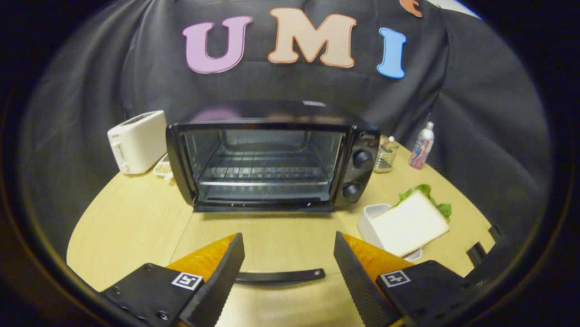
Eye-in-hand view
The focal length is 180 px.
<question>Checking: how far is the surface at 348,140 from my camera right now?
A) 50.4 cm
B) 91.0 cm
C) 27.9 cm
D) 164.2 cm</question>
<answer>C</answer>
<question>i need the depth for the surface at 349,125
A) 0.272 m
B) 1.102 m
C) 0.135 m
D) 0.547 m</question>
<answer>A</answer>
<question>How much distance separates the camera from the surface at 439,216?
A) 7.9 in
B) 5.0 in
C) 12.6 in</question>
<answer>A</answer>
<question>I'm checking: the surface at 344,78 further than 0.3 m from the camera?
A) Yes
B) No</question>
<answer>A</answer>
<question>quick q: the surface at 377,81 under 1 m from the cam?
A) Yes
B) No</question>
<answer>A</answer>
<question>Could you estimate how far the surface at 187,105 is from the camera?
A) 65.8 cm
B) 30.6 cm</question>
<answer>A</answer>
